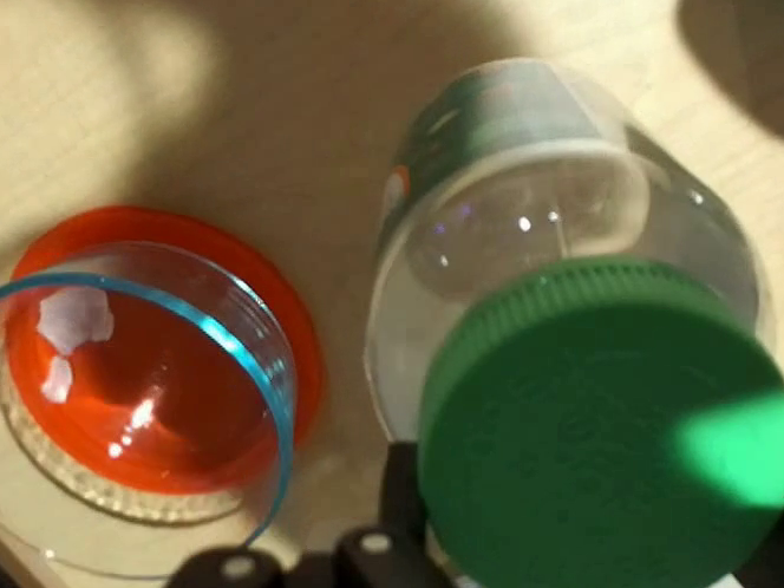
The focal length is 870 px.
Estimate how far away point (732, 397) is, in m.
0.126
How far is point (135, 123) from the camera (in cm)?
36.8
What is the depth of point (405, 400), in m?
0.164
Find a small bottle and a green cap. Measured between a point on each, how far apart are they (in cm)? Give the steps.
Small bottle: at (572, 368), depth: about 12.4 cm
Green cap: at (608, 455), depth: about 12.9 cm
Gap across the image: about 1.4 cm
Depth gap = 12.9 - 12.4 = 0.5 cm
Straight-line distance = sqrt(gap across the image^2 + depth gap^2) = sqrt(1.4^2 + 0.5^2) = 1.5 cm
